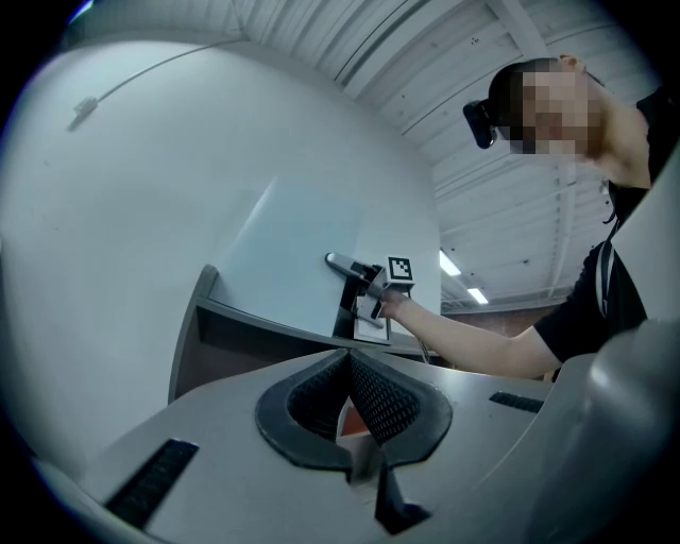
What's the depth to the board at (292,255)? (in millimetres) I'd say 313 millimetres.
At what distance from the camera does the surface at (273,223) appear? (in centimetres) Roughly 31.4 centimetres from the viewpoint.
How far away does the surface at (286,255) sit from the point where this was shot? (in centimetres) Looks like 30.8 centimetres.
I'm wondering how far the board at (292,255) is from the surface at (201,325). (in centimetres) Close to 22.9 centimetres.
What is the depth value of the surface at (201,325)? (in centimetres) 23.8 centimetres, roughly.
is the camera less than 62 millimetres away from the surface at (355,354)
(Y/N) N
